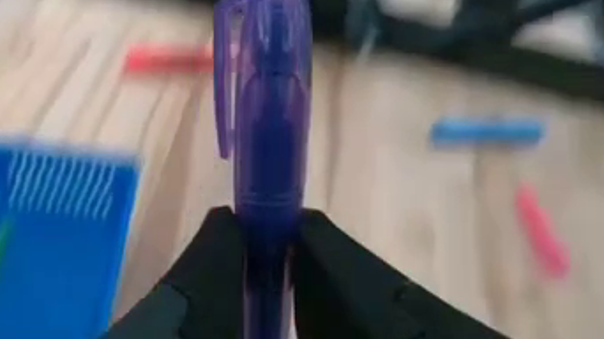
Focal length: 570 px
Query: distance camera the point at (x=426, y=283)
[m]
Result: 0.469
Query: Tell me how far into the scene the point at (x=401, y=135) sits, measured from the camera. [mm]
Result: 576
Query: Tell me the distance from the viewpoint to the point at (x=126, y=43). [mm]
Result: 561
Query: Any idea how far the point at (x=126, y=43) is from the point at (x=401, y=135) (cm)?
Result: 29.0
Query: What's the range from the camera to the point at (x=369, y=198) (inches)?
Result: 20.1
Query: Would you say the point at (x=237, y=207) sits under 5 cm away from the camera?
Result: no
